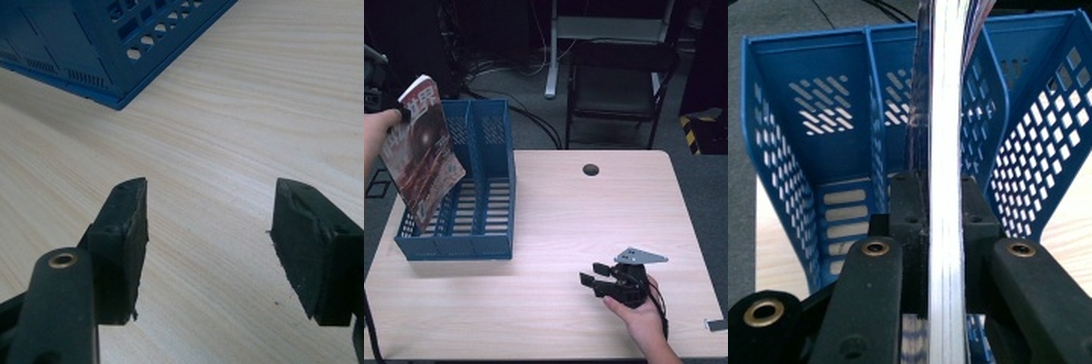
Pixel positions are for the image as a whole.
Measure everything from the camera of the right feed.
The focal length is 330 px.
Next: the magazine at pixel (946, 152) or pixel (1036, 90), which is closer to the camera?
the magazine at pixel (946, 152)
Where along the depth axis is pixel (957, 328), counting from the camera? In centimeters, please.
6.7 cm
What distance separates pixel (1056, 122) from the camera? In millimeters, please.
304 mm
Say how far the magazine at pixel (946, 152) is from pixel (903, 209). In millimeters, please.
20 mm
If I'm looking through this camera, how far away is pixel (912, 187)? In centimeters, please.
10.2 cm
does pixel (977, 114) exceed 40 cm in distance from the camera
no
